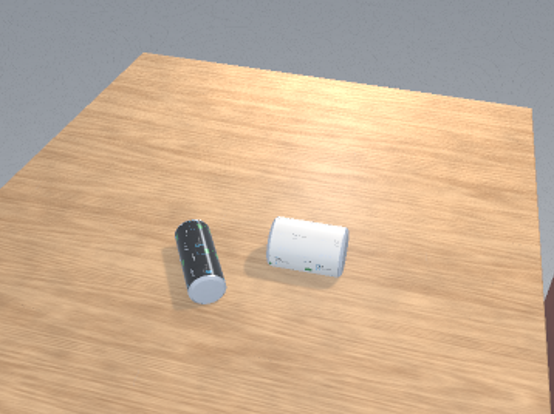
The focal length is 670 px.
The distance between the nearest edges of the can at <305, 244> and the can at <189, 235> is 67 mm.
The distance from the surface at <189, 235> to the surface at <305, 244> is 170 mm.
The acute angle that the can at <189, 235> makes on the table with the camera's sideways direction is 75°.
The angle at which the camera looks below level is 37°.
